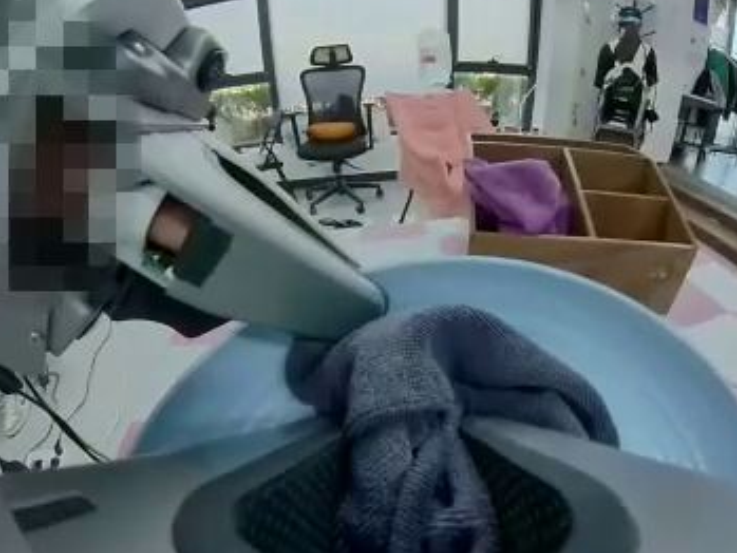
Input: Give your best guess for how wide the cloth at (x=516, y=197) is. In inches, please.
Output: About 2 in.
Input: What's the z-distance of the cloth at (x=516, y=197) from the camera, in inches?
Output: About 9 in.
